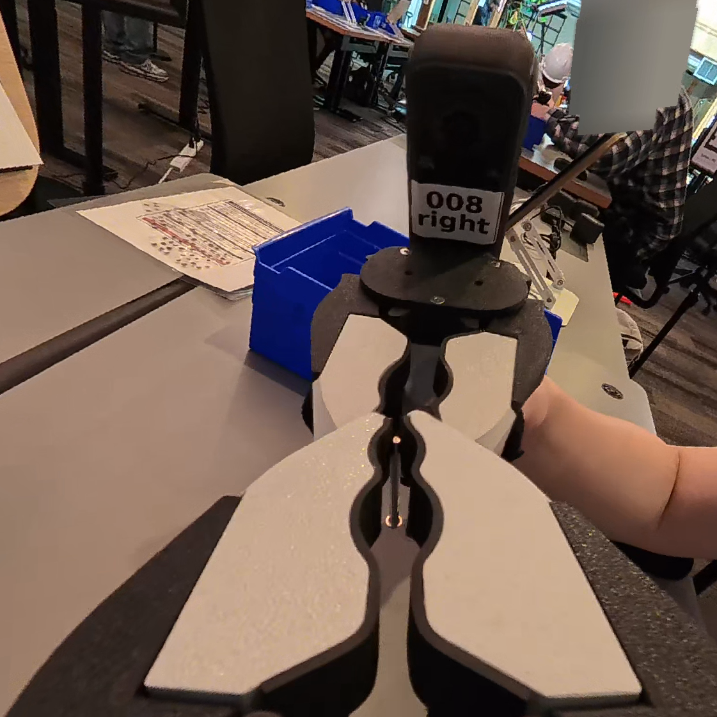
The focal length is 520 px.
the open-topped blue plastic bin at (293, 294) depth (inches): 18.4
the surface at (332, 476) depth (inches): 3.9
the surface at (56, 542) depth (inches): 11.7
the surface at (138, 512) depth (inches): 13.0
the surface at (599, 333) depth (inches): 39.4
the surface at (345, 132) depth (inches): 190.9
